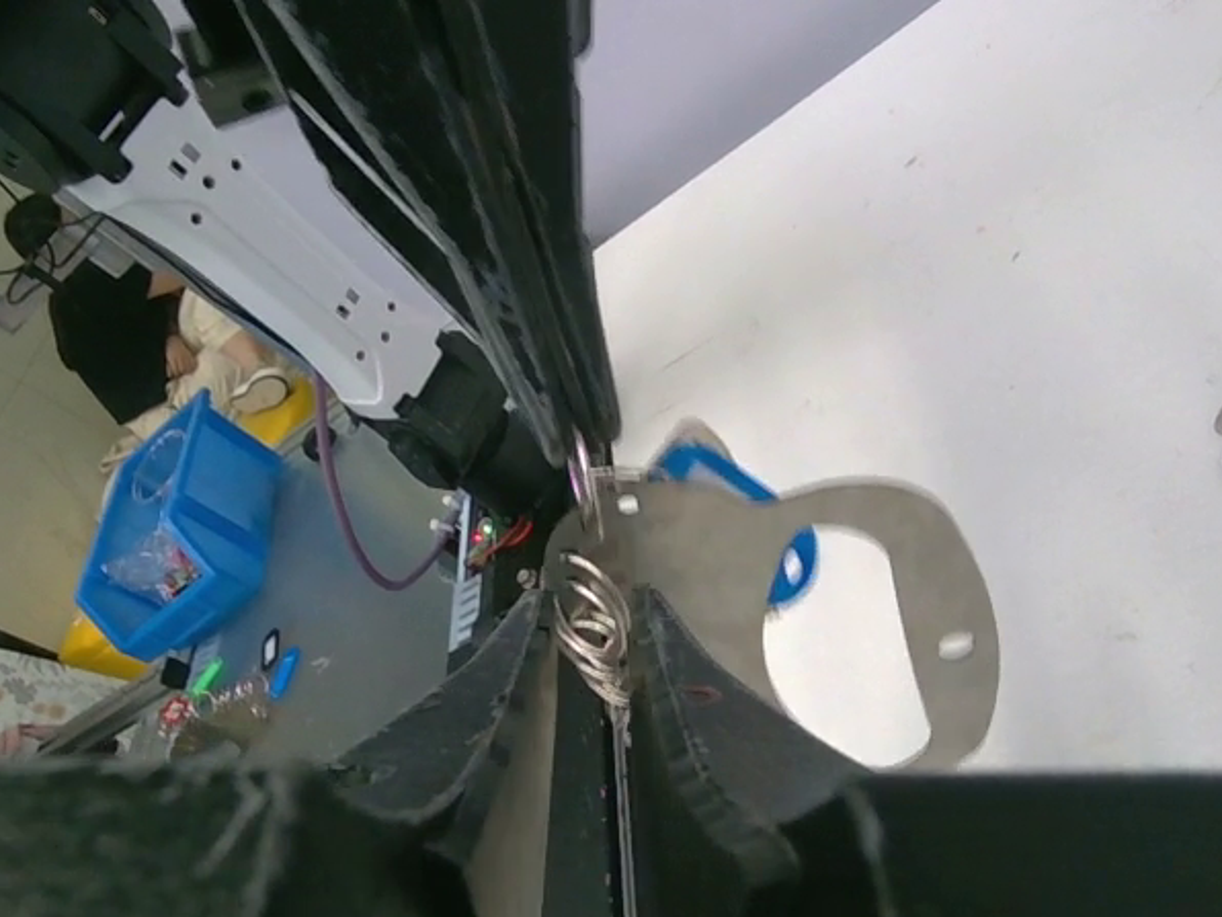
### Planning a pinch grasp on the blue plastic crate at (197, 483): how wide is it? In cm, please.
24.3 cm wide.

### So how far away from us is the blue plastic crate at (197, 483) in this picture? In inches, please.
I'd say 34.0 in.

